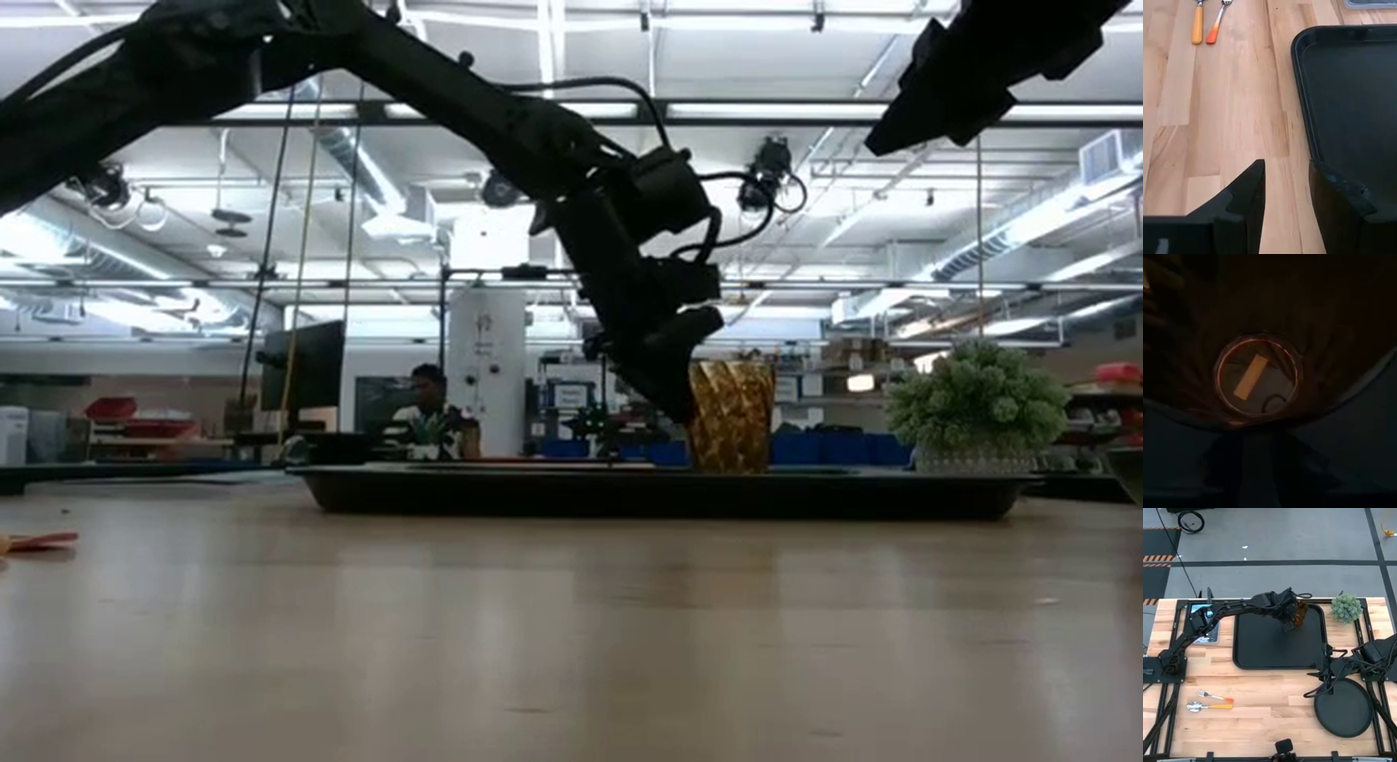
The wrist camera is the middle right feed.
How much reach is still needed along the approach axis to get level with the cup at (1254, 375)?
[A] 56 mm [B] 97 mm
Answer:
A
